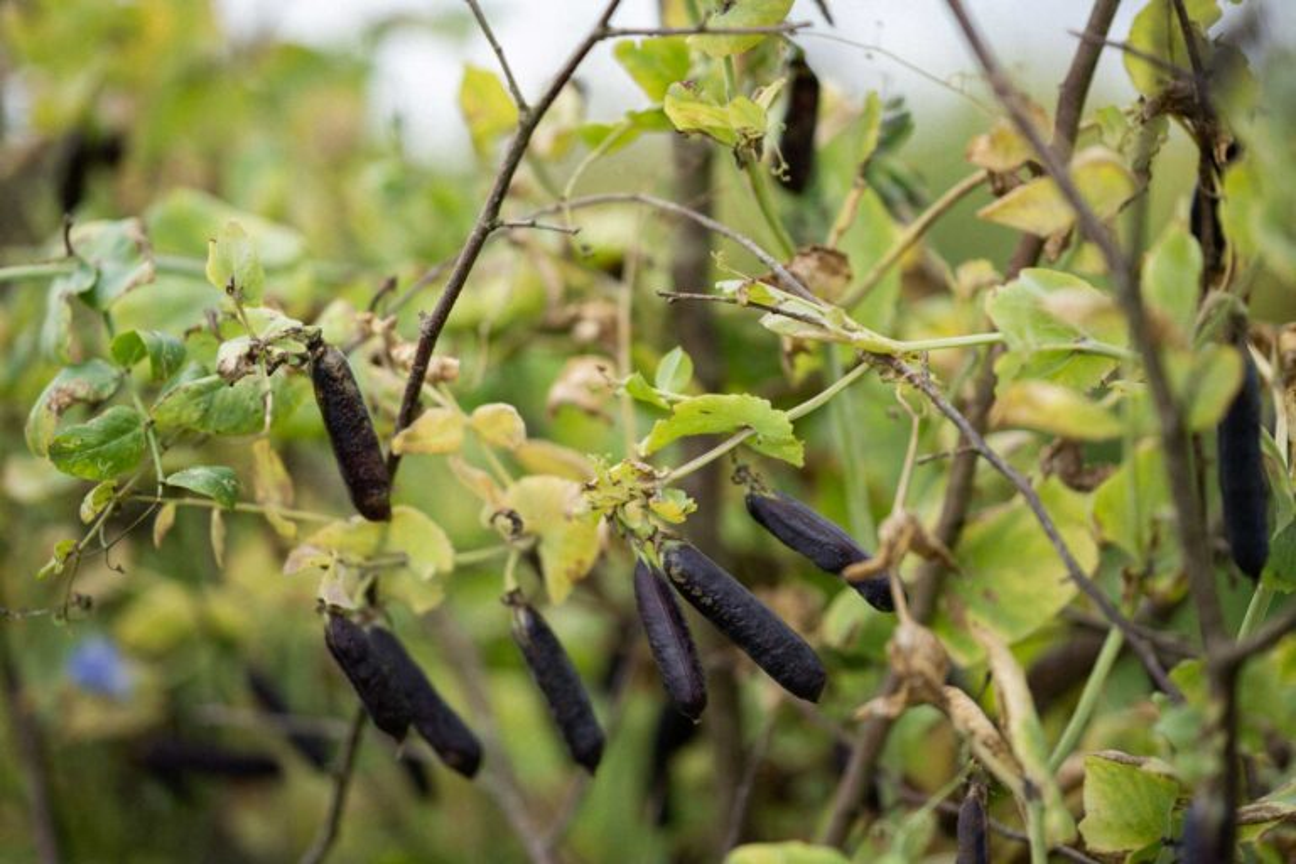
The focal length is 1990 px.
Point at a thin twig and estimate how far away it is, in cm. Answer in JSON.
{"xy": [699, 220], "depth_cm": 66.7}
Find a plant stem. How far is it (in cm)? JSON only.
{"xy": [1087, 699], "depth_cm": 67.0}
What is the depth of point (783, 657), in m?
0.62
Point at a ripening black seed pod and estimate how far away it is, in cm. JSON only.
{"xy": [1244, 476], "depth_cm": 59.1}
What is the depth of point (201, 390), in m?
0.66
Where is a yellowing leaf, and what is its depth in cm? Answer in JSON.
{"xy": [1052, 203], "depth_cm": 66.0}
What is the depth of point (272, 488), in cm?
71.0
